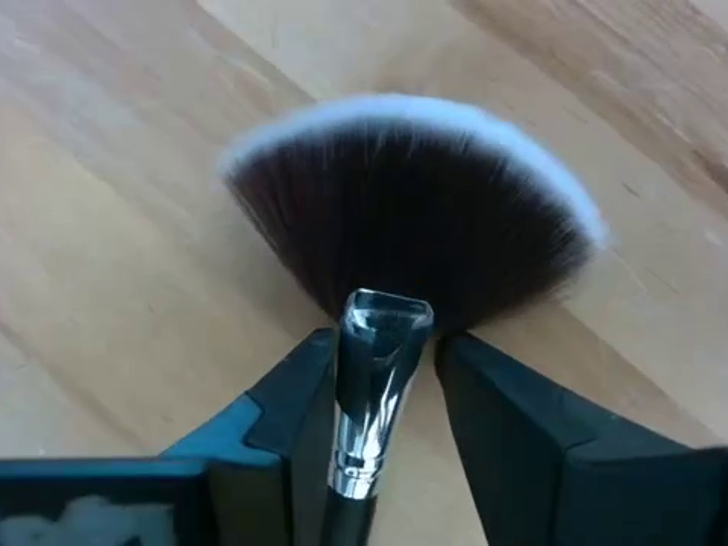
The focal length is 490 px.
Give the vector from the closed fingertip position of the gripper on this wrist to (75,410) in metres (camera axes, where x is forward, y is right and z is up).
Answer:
(0.002, -0.075, -0.014)

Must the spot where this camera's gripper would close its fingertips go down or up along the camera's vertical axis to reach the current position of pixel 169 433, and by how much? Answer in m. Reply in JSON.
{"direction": "down", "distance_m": 0.019}

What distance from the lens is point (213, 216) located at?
9.7 centimetres

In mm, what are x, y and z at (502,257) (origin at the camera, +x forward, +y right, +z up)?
(90, 25, 3)

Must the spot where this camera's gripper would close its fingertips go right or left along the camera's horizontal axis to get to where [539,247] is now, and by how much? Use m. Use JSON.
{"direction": "right", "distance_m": 0.024}

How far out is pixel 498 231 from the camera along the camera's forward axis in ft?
0.29

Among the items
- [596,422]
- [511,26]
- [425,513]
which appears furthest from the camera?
[425,513]

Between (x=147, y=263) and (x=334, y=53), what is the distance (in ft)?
0.19

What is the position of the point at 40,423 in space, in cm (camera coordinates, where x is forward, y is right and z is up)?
(11.3, -7.6, -3.5)

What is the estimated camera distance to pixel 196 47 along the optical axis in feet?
0.31

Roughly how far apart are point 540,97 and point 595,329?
4.6 centimetres

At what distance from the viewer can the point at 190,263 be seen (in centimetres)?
10.1

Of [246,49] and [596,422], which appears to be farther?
[246,49]

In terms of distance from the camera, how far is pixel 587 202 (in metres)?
0.09

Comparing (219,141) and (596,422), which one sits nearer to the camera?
(596,422)

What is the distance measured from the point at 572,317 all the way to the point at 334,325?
0.05 metres

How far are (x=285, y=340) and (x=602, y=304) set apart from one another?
64mm

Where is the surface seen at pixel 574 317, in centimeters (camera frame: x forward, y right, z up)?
(9.9, 4.2, -0.9)

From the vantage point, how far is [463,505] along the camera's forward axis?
109 mm

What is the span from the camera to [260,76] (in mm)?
94

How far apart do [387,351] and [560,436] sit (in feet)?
0.12

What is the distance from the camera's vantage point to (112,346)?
0.11m

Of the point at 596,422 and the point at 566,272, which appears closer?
the point at 596,422

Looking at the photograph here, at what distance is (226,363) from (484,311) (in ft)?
0.18

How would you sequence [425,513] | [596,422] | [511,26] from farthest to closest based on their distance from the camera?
[425,513] → [511,26] → [596,422]

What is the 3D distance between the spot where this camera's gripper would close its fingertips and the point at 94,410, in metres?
0.07

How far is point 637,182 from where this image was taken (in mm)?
93
